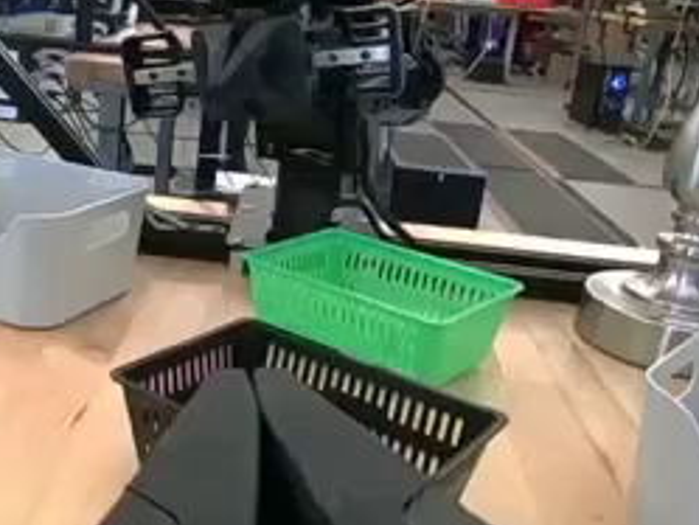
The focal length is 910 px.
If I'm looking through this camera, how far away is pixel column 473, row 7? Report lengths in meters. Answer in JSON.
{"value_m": 4.659}
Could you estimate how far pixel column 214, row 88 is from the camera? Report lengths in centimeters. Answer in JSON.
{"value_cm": 64.3}
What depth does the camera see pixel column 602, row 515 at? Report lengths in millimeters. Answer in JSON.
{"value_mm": 479}
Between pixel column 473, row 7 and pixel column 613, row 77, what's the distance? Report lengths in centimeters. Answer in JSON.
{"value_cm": 81.3}
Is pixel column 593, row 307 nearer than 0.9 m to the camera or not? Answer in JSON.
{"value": true}
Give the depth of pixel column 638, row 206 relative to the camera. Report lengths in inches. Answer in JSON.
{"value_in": 158.5}
